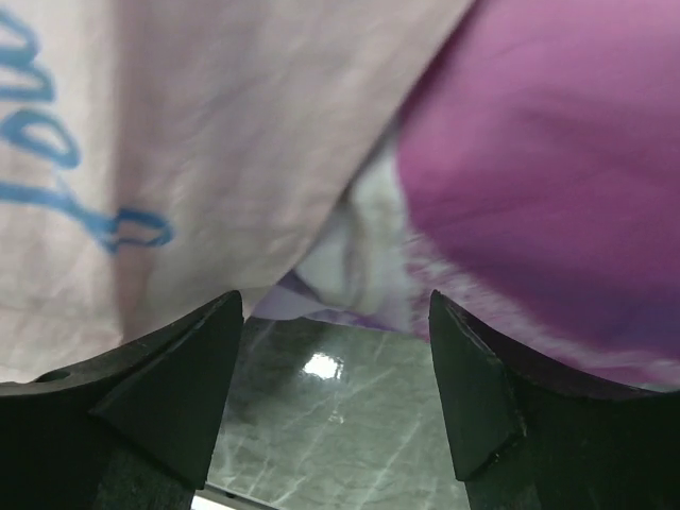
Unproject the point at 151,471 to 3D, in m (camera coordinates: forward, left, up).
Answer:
(0.085, 0.041, -0.045)

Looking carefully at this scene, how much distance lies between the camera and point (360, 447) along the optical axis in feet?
0.964

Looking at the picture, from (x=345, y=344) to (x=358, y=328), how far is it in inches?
0.58

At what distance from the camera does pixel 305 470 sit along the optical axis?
0.300 meters

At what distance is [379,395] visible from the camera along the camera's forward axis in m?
0.294

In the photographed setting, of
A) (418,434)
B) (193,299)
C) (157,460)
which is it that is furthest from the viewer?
(418,434)

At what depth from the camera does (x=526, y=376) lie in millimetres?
77

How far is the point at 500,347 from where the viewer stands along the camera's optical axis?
0.310 feet

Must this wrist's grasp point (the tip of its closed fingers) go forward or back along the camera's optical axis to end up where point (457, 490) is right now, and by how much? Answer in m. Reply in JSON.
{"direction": "forward", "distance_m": 0.130}

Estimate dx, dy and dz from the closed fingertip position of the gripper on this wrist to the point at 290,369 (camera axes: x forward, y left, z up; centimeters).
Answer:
(15.8, 3.8, -6.7)

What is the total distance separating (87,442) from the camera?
0.211 feet

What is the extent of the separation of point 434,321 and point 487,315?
0.210 ft

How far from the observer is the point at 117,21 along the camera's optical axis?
116 millimetres

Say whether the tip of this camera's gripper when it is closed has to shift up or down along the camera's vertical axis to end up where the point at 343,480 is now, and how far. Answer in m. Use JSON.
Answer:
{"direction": "down", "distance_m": 0.143}

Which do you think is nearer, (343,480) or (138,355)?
(138,355)

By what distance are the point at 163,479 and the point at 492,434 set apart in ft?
0.234

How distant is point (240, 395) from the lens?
31.3 cm

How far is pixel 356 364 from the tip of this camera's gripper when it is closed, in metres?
0.162

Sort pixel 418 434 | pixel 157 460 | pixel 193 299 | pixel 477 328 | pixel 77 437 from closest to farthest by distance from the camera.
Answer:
pixel 77 437, pixel 157 460, pixel 477 328, pixel 193 299, pixel 418 434

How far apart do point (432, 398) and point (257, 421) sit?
0.427 feet

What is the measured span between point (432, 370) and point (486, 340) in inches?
7.87

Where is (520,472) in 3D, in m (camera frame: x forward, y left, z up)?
(0.073, -0.030, -0.039)

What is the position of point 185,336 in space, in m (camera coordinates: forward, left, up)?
(0.103, 0.040, -0.021)

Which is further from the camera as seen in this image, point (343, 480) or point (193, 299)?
point (343, 480)

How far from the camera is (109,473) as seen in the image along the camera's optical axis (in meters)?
0.072

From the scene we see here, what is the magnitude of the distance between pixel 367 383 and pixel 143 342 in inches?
8.63
